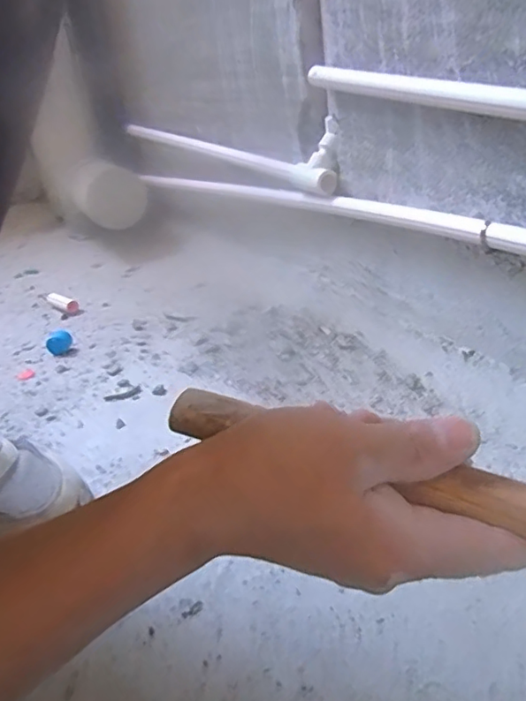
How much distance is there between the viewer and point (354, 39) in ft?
1.692

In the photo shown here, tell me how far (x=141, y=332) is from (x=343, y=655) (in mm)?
536

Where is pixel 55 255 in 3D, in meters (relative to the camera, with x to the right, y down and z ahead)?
(-0.394, -0.181, 1.085)

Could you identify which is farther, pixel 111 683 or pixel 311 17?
pixel 311 17

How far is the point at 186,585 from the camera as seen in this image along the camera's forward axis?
41.2cm

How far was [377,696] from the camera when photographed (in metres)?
0.331

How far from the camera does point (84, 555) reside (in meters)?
0.256

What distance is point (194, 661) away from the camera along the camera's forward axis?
36.5 centimetres

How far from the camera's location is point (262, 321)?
74.8 centimetres

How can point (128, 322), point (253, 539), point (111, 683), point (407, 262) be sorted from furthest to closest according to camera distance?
1. point (128, 322)
2. point (407, 262)
3. point (111, 683)
4. point (253, 539)

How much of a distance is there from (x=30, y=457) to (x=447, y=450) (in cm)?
36.9

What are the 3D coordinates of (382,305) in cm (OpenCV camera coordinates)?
(13.5, -5.2, 63.2)

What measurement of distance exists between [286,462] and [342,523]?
0.103ft

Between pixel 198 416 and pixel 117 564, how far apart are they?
0.259 ft

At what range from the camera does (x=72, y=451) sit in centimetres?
56.7

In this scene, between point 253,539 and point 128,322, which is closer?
point 253,539

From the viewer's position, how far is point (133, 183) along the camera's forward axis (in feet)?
3.573

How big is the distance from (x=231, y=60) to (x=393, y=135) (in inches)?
12.71

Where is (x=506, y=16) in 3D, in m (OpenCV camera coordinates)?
(0.173, -0.239, 0.381)

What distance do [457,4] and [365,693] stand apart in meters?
0.477

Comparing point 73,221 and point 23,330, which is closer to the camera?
point 23,330

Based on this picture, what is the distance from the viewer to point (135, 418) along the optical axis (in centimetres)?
59.8

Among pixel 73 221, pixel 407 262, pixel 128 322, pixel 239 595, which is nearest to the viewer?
pixel 239 595
